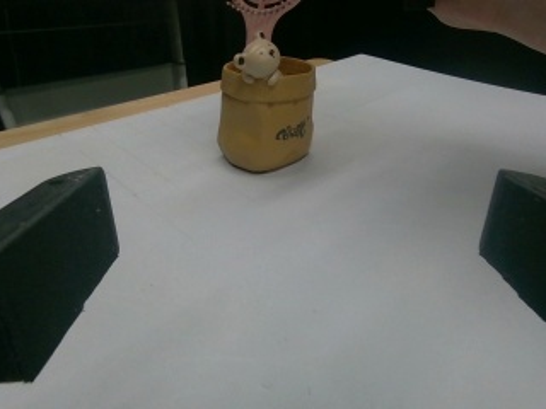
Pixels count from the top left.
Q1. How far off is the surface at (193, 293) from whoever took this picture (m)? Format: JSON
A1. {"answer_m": 0.201}

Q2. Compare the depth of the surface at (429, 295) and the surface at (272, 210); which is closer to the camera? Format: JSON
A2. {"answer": "surface at (429, 295)"}

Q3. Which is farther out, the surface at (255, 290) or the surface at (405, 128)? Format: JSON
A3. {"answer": "surface at (405, 128)"}

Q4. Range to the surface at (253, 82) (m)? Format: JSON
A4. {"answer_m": 0.274}

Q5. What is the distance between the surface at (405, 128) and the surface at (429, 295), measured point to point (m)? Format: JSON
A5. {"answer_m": 0.249}

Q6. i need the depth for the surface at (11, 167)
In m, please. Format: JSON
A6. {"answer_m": 0.311}

